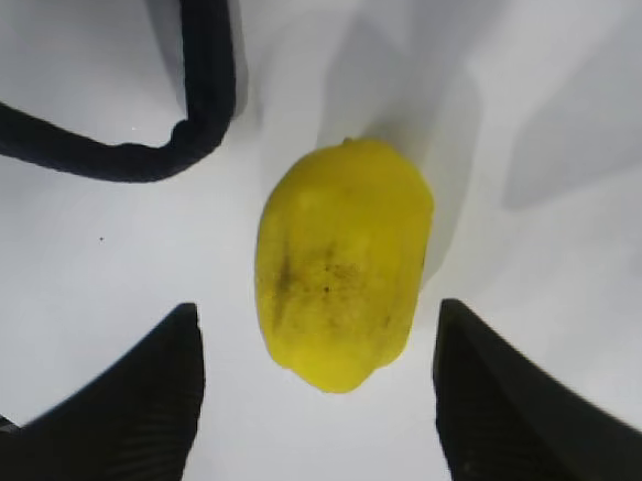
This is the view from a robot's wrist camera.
1. Depth to the spot at pixel (x=574, y=40), please. Use inches. Number only.
5.6
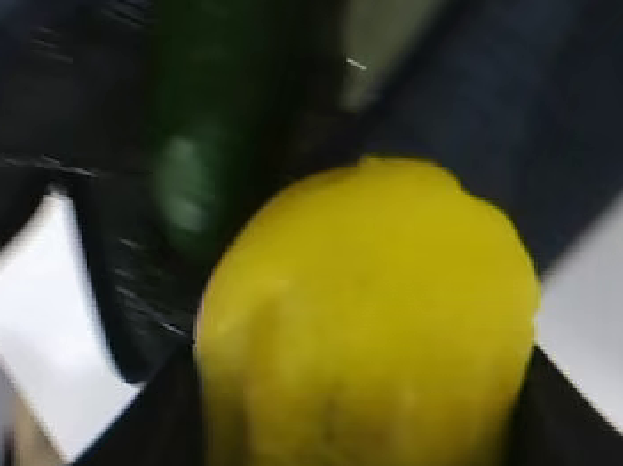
2. Depth to the lemon at (x=368, y=394), please. Use inches. Number only.
4.0
